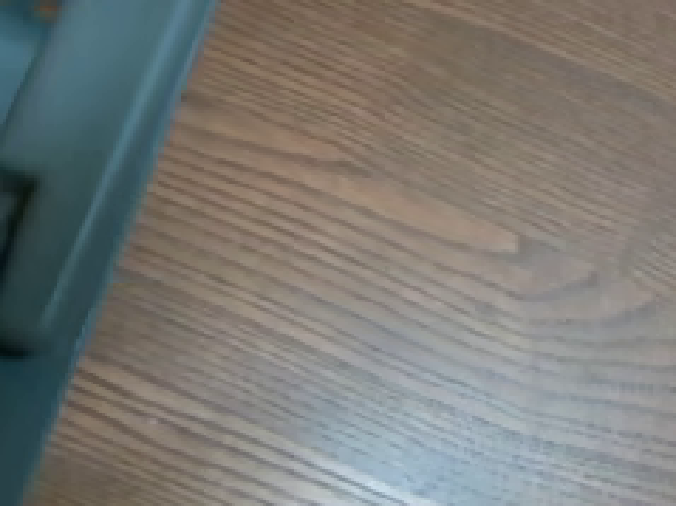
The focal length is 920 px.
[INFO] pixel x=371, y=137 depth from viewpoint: 16.2 in.
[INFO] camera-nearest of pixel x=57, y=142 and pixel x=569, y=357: Pixel x=57, y=142.
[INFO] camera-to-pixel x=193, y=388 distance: 14.7 in.
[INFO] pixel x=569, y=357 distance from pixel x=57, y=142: 13.0 in.
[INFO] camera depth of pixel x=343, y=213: 15.8 in.
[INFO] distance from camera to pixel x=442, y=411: 15.3 in.
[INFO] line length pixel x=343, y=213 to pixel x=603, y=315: 4.9 in.
